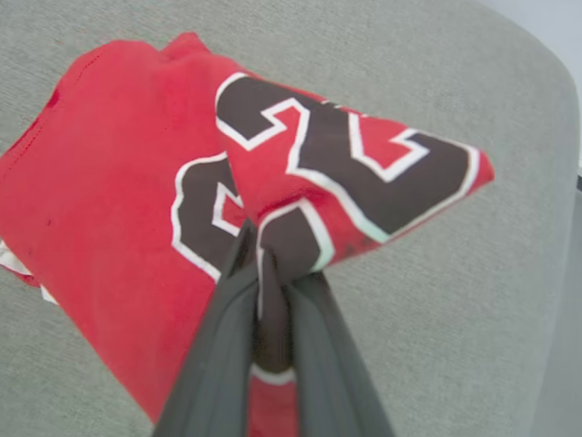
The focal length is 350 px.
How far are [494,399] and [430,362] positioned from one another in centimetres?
6.5

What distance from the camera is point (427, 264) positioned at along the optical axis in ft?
0.882

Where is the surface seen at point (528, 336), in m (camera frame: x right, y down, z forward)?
(0.191, 0.095, 0.292)

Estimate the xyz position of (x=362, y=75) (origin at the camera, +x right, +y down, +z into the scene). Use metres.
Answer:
(0.057, -0.116, 0.280)

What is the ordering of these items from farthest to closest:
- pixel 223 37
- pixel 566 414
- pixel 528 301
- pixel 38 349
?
1. pixel 566 414
2. pixel 528 301
3. pixel 223 37
4. pixel 38 349

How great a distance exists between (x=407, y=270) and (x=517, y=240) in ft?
0.366

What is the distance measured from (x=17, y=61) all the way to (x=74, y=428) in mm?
240

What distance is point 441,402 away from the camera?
10.28 inches

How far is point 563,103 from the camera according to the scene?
0.360 metres

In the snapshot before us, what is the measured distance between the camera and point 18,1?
217 millimetres

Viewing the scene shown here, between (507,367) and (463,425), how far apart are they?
58mm

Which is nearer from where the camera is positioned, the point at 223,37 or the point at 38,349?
the point at 38,349

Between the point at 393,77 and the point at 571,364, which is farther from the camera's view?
the point at 571,364

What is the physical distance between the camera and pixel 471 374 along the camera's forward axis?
0.270 meters

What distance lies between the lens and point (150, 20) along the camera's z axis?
23.8cm

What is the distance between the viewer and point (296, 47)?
267mm

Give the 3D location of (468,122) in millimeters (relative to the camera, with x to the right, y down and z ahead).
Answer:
(152, -83, 303)

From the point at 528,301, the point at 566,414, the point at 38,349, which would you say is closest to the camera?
the point at 38,349

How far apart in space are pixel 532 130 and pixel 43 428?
17.65 inches

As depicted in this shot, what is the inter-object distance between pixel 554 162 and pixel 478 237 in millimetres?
126

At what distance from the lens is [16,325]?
19.8 cm

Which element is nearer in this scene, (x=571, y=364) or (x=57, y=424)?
(x=57, y=424)

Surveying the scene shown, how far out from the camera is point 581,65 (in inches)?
20.11
